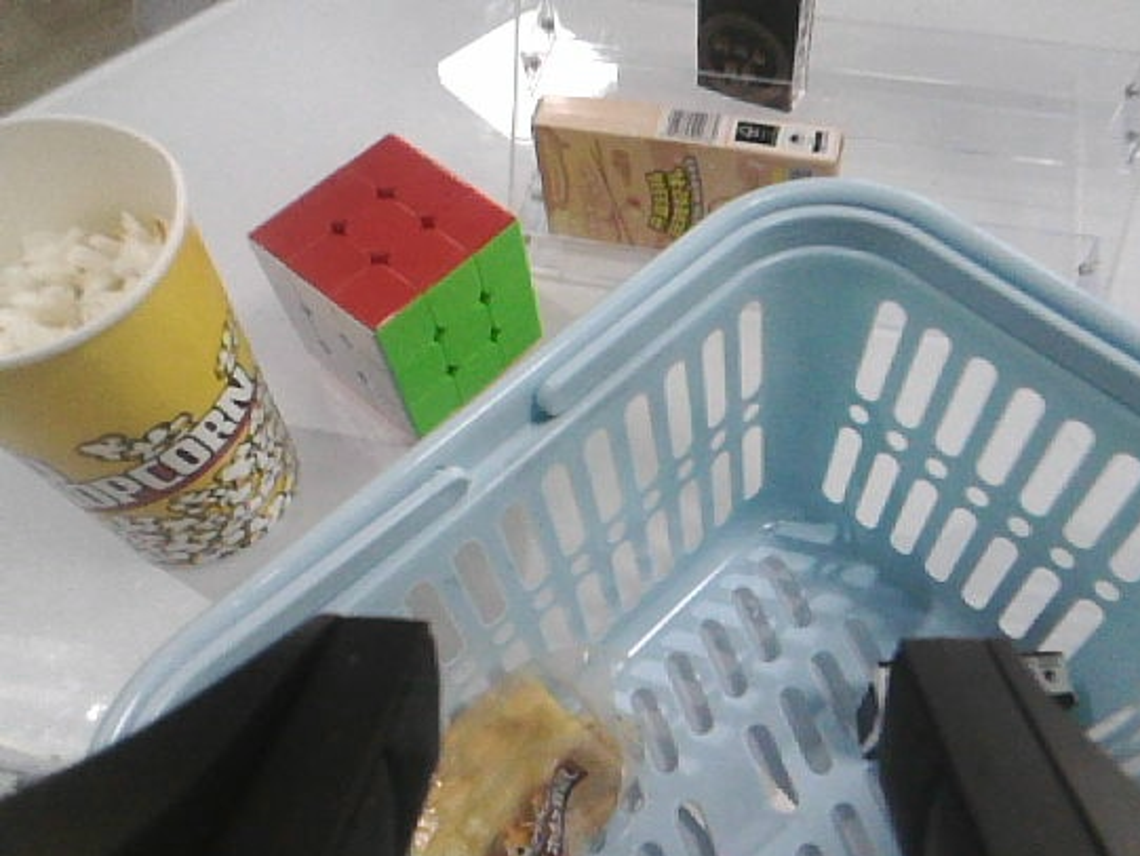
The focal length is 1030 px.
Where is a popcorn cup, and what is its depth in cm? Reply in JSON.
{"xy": [127, 359], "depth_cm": 36.1}
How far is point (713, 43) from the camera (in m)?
0.519
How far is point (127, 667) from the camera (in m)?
0.466
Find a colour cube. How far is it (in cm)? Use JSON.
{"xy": [411, 277], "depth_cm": 46.3}
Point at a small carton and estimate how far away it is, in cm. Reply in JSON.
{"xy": [675, 171], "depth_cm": 53.0}
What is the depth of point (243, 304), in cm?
57.9
